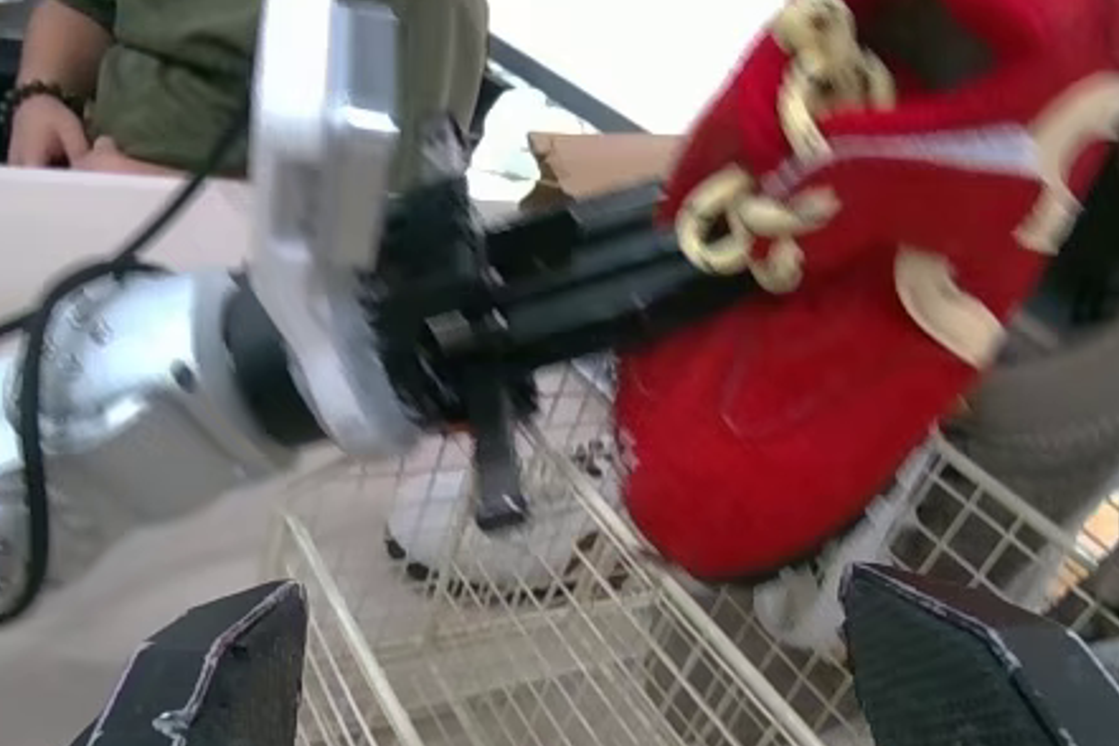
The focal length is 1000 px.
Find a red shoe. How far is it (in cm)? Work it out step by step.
Location: (899, 191)
Opposite edges: (709, 107), (1024, 299)
Size in the image = √((1024 − 709)² + (299 − 107)²) = 369 px
Real size ≈ 6.8 cm
Depth = focal length × real size / size in the image = 1000 × 6.8 / 369 = 18.4 cm
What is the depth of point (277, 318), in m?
0.23
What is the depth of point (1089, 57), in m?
0.15
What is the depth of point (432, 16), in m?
0.88
